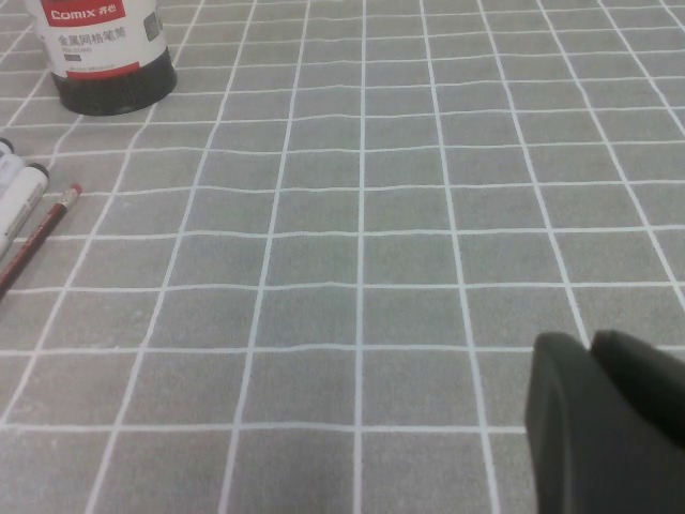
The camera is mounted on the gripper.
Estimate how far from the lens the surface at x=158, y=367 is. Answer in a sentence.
The z-distance from the camera to the surface at x=158, y=367 is 27.8 cm.
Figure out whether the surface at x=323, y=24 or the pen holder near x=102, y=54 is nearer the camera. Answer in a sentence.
In the comparison between the pen holder near x=102, y=54 and the surface at x=323, y=24, the closer to the camera is the pen holder near x=102, y=54.
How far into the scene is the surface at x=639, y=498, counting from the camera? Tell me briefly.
The depth of the surface at x=639, y=498 is 7.1 cm.
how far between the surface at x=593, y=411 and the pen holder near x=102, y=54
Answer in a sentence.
distance from the surface at x=593, y=411 to the pen holder near x=102, y=54 is roughly 40.1 cm
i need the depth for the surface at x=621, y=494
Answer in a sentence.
Along the camera's viewing axis, the surface at x=621, y=494 is 7.2 cm out.
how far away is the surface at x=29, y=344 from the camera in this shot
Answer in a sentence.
The image puts the surface at x=29, y=344 at a depth of 29.3 cm.
